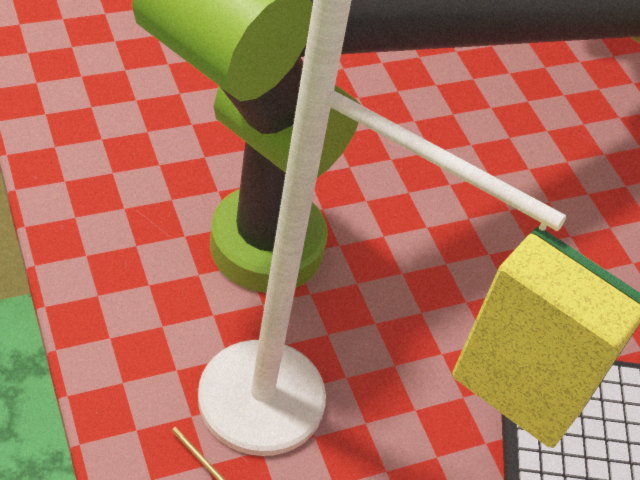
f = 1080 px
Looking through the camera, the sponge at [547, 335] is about 0.56 meters away.
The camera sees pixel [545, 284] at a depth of 0.55 meters.
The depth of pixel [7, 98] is 1.07 meters.
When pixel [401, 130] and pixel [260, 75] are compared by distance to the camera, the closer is pixel [401, 130].
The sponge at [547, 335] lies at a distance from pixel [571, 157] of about 0.59 meters.
